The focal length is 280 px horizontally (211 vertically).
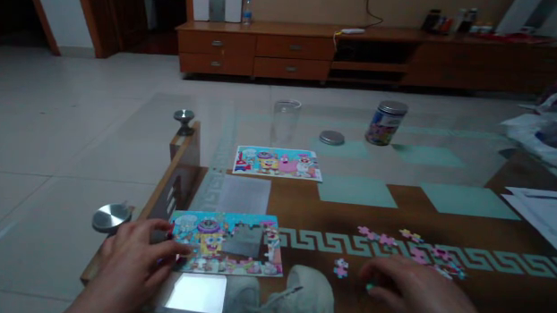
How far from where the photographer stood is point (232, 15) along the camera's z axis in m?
1.622

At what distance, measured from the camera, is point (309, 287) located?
0.617 meters

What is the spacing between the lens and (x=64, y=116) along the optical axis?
1.250 m

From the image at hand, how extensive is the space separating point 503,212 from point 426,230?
0.324 m

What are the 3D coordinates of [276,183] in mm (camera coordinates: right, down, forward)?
(-11, 102, 908)

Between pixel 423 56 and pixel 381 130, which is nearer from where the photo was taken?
pixel 381 130

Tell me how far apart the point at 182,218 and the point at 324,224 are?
524 mm

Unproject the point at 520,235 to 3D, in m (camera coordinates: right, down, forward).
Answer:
(0.548, 0.227, 0.805)

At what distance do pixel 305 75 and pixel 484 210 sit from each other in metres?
1.488

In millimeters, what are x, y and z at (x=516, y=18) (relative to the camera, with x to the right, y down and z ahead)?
(1488, -1155, 1783)

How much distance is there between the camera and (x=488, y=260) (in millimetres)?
455

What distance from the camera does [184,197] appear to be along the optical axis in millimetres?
826

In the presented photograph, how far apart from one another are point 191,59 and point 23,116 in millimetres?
984

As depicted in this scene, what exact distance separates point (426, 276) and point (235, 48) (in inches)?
63.33

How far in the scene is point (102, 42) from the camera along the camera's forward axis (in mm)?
1907

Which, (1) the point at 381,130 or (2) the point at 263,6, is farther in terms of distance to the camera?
(2) the point at 263,6

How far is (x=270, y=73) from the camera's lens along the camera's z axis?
1730 millimetres

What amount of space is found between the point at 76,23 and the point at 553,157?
263.8 cm

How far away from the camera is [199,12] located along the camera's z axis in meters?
1.615

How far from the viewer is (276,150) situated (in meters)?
0.580
